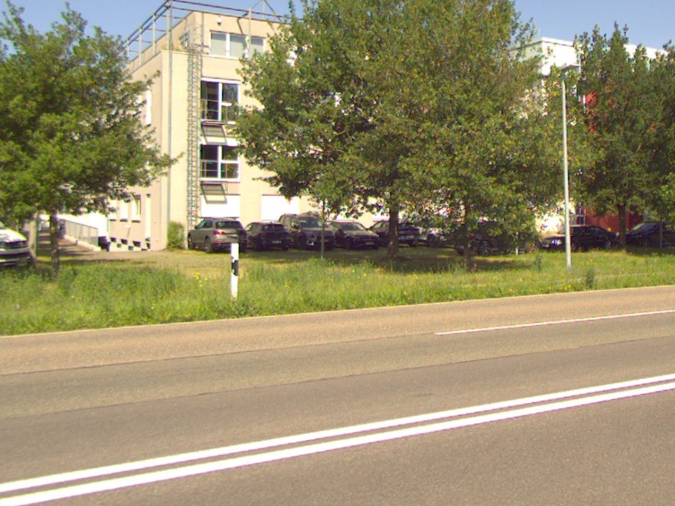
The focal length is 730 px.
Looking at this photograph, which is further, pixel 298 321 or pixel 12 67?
pixel 12 67

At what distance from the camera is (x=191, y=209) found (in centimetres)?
4180

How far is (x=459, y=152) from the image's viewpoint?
65.8ft

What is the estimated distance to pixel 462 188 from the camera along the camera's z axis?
20456 mm

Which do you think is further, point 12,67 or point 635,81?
point 635,81

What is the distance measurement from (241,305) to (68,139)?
30.4 feet

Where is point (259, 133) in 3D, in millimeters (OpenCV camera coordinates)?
(-2807, -4234, 26795)

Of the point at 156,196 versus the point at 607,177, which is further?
the point at 156,196

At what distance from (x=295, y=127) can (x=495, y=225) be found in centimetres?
843

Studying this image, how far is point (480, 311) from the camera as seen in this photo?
33.9 feet

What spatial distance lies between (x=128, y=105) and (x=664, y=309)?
46.7ft

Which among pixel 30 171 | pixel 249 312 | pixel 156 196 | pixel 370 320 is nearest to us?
pixel 370 320

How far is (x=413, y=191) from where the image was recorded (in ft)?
72.8

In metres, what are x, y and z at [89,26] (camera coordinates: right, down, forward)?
(-6.19, -5.48, 18.51)

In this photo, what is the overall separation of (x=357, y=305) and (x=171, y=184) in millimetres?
31535

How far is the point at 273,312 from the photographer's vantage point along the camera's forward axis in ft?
35.7

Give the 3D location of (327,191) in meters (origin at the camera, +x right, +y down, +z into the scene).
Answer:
(-0.32, -2.02, 25.16)

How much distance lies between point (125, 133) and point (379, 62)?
7782 mm

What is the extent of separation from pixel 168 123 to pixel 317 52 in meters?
17.7

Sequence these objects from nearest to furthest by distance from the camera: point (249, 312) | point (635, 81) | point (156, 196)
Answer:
point (249, 312), point (635, 81), point (156, 196)

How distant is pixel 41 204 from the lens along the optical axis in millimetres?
20156

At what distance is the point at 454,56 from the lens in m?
22.5

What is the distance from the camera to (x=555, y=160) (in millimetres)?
21643
